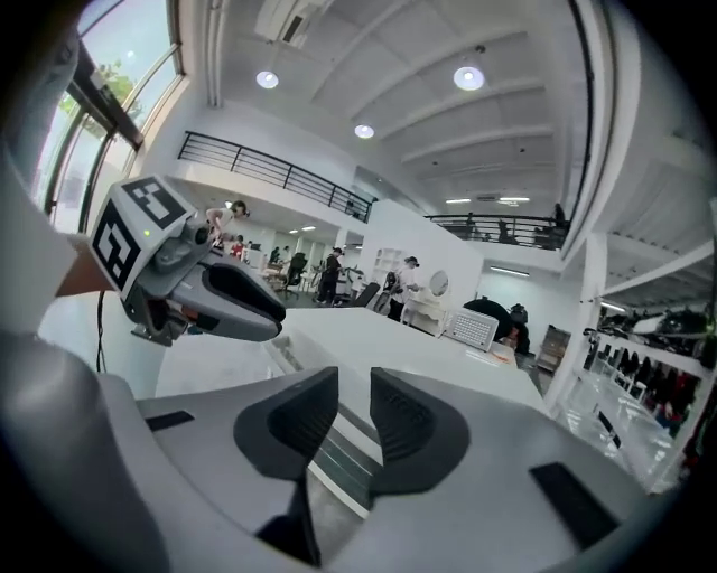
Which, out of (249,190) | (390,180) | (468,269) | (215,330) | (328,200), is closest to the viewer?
(215,330)

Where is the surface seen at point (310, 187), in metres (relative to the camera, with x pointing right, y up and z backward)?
(-1.424, 2.960, -4.630)

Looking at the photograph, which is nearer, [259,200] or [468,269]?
[468,269]

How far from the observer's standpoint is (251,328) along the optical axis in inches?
5.47

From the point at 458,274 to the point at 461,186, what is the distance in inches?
190.54

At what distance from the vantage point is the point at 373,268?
516.9 centimetres

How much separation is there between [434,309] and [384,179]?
5.17 metres

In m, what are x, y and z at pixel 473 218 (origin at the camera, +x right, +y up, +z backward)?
(3.921, 2.238, -4.872)

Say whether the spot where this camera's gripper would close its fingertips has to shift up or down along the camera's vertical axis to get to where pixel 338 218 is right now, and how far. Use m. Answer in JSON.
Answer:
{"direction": "up", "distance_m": 2.211}

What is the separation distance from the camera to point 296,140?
4129 mm

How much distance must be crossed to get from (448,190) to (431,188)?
2.412 feet

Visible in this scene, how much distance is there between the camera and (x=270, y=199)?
412.0 cm

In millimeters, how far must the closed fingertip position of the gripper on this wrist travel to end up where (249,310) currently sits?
106

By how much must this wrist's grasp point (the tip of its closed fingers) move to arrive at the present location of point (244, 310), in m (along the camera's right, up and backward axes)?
(-0.098, 0.029, -0.033)

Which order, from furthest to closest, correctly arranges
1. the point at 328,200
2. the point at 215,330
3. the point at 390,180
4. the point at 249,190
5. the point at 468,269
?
the point at 390,180
the point at 328,200
the point at 249,190
the point at 468,269
the point at 215,330

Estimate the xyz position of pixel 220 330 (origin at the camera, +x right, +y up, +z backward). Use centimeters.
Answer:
(-12.5, -4.2, -12.6)

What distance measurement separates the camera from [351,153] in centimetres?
494.8

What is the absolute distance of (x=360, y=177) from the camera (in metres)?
5.78

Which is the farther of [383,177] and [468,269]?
[383,177]

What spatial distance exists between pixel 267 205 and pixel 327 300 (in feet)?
11.05

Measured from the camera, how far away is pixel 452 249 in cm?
347.3

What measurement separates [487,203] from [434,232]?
4.41 meters

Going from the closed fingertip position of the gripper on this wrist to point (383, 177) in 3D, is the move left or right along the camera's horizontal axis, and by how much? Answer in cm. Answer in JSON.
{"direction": "right", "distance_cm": 98.8}

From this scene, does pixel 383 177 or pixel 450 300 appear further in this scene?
pixel 383 177

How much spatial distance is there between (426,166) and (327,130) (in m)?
3.82

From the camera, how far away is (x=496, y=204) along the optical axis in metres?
5.28

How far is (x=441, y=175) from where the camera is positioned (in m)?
5.57
